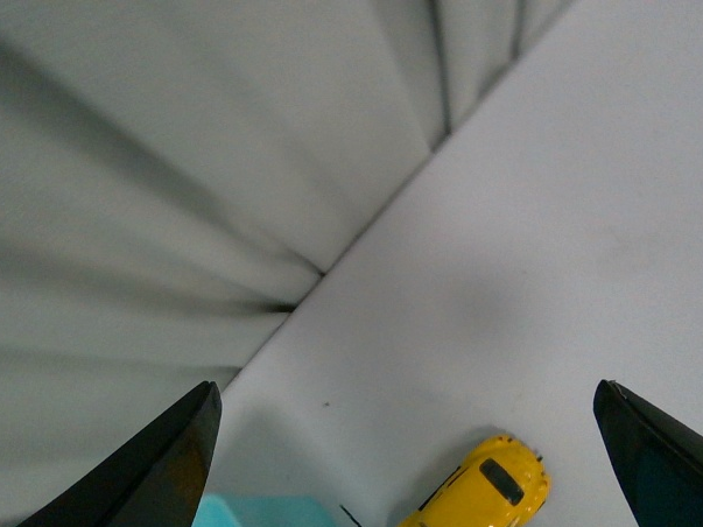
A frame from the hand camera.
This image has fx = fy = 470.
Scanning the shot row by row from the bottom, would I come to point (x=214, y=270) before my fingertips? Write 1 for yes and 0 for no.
0
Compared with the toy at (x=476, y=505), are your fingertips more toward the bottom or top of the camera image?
top
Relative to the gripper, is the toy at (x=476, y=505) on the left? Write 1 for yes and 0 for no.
0
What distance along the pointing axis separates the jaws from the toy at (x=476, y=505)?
8 centimetres
